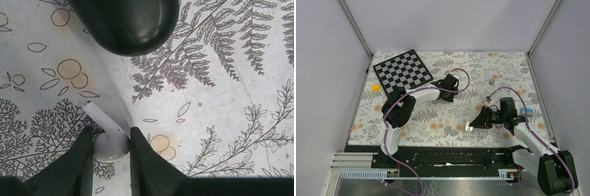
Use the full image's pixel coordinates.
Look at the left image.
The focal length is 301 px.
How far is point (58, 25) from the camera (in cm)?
13.7
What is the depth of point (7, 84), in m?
0.14
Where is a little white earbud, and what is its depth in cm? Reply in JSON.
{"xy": [107, 135], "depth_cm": 14.6}
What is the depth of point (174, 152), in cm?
15.8
